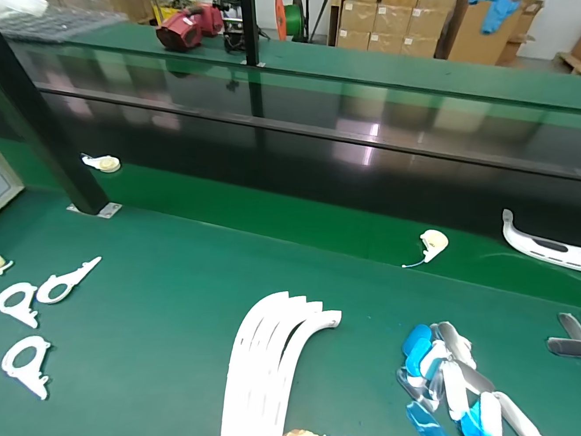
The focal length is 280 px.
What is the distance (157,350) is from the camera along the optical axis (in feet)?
1.386

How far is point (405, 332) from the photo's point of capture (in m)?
0.408

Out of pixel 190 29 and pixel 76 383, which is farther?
pixel 190 29

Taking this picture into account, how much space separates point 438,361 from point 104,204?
25.93 inches

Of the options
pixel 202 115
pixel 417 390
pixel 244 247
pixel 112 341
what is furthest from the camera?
pixel 202 115

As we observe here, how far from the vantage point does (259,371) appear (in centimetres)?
34.2

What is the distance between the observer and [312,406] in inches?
14.08

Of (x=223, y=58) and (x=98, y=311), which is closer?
(x=98, y=311)

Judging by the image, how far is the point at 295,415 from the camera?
350 millimetres

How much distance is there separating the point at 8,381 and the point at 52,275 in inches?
5.98

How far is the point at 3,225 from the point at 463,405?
2.748 feet

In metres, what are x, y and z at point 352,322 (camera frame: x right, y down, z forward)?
(0.097, 0.162, 0.428)

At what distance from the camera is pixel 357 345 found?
0.403 meters

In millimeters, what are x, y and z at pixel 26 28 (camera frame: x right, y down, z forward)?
(-1172, -844, 1287)

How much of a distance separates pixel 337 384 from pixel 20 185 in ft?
2.401

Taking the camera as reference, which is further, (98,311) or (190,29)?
(190,29)

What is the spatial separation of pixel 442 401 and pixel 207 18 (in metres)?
1.602

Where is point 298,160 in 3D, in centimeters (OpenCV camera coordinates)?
(5.5, -34.7, 167.8)

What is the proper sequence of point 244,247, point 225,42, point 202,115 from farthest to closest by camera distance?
point 225,42 > point 202,115 > point 244,247

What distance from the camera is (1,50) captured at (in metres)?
0.379

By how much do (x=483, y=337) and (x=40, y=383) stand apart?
610mm

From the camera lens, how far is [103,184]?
69.5 cm

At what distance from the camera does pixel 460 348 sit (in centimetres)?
39.1
